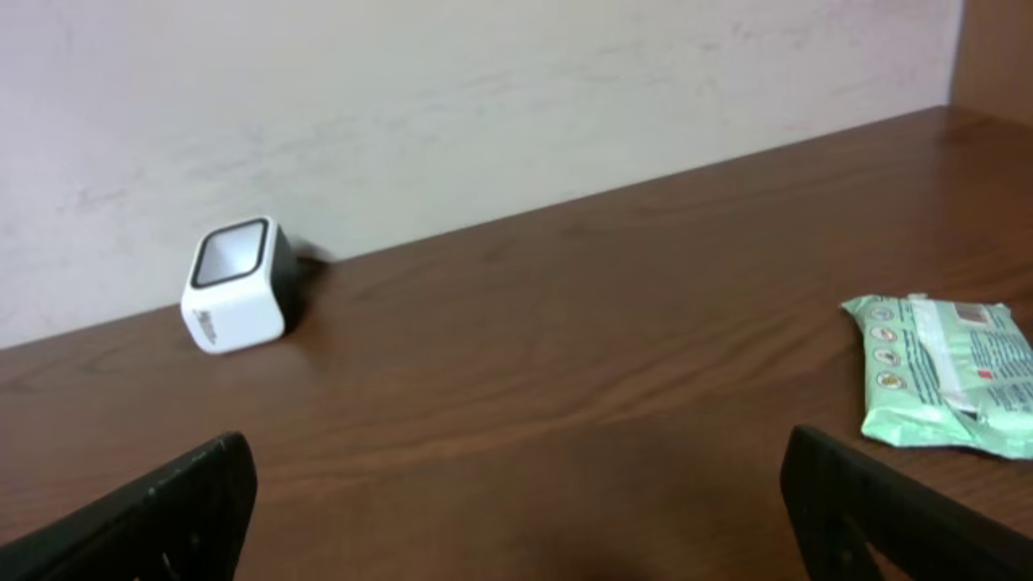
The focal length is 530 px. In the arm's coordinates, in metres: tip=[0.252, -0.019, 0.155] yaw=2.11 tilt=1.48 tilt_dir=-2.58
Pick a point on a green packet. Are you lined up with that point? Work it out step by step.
Green packet: at (948, 354)
Where the gripper would land, going straight down: below the image
Offset right in the image ~ 0.199 m
Offset up in the image ~ 0.158 m
Image right, in the arm's axes = (cos(yaw), sin(yaw)) = (cos(2.11), sin(2.11)) = (-0.513, 0.858)
Image up, in the arm's axes = (-sin(yaw), cos(yaw)) = (-0.858, -0.513)
Move = offset right * image right + offset up * image up = 0.199 * (-0.513, 0.858) + 0.158 * (-0.858, -0.513) = (-0.238, 0.090) m
Goal = tip + move = (0.252, -0.019) + (-0.238, 0.090) = (0.014, 0.071) m
Distance to move = sqrt((-0.238)**2 + 0.090**2) = 0.254 m
Lined up (within 0.02 m)? 0.254 >= 0.02, so no
